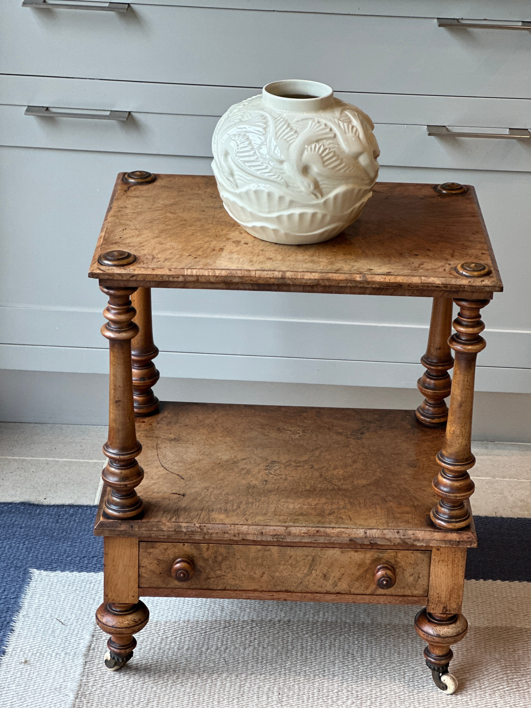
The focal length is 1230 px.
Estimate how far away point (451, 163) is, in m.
2.073
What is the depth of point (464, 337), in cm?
157.1
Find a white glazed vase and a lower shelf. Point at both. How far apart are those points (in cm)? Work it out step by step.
White glazed vase: pixel (294, 163), depth ≈ 151.3 cm
Lower shelf: pixel (287, 476), depth ≈ 178.7 cm
Offset across the image ≈ 41.3 cm
Depth offset = 178.7 - 151.3 = 27.4 cm
Distance = √(offset across the image² + depth offset²) = √(41.3² + 27.4²) = 49.6 cm
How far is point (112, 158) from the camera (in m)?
2.088
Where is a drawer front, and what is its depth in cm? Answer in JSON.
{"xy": [283, 569], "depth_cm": 172.6}
